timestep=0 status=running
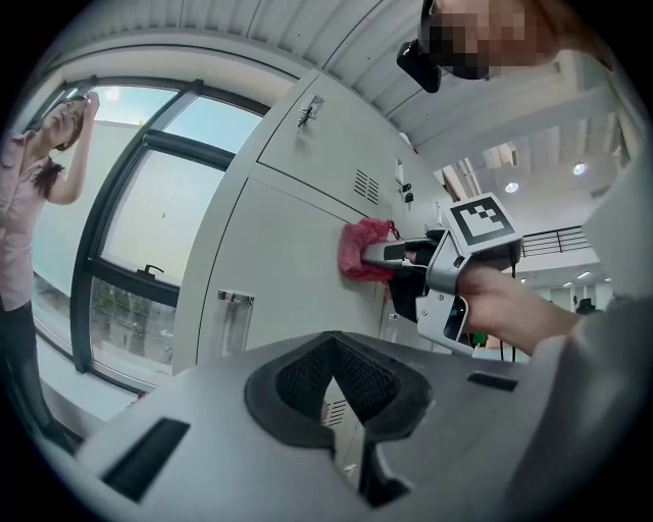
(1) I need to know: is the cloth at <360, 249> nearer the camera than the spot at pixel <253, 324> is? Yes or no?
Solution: no
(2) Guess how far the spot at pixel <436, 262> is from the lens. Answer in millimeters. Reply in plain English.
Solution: About 127 mm.
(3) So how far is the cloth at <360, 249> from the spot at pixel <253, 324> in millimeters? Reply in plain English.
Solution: Approximately 181 mm.
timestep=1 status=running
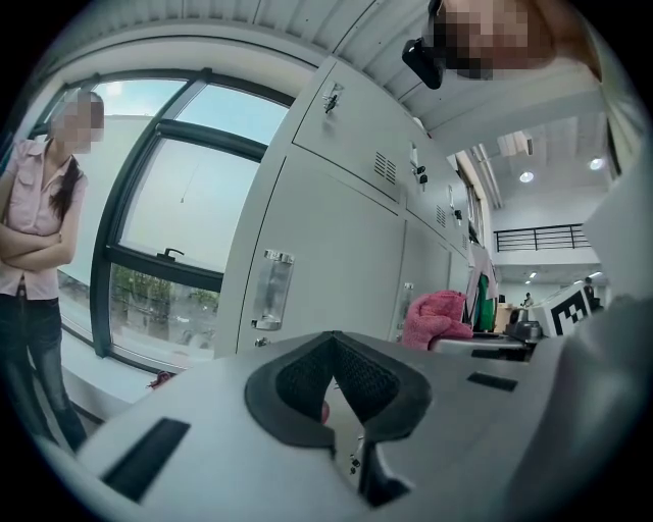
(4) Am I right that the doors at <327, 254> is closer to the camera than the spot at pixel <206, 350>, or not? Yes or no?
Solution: yes
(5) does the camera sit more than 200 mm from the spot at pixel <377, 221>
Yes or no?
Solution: yes
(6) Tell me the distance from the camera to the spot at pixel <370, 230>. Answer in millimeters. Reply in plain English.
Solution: Around 286 mm.
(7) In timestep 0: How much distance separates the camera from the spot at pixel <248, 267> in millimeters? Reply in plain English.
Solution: Depth: 174 mm.
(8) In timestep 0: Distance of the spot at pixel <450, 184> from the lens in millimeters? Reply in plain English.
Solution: 3719 mm or so.
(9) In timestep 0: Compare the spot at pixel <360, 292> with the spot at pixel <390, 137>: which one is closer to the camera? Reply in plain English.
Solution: The nearer one is the spot at pixel <360, 292>.
